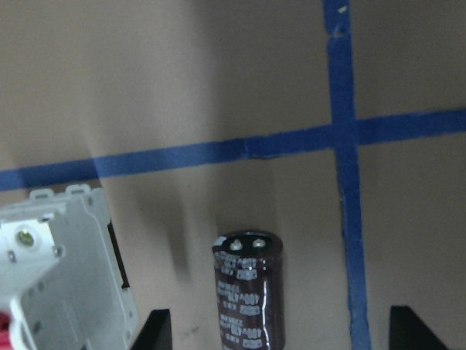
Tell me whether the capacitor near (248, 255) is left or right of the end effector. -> left
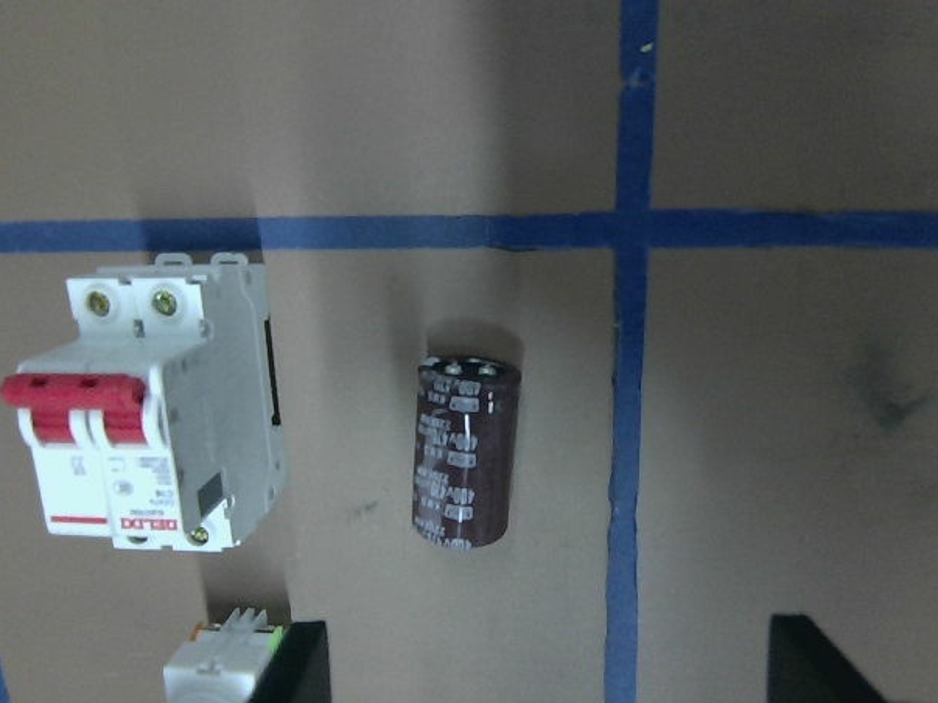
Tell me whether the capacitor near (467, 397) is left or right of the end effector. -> left
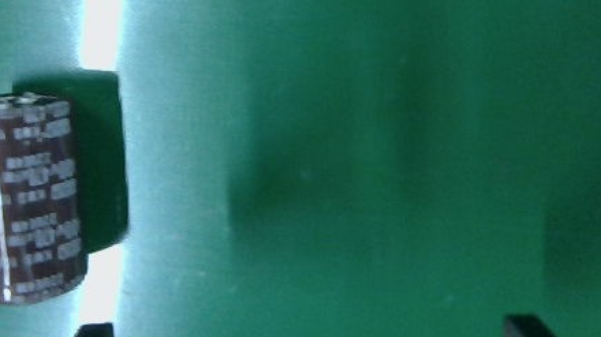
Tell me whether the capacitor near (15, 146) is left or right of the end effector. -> left
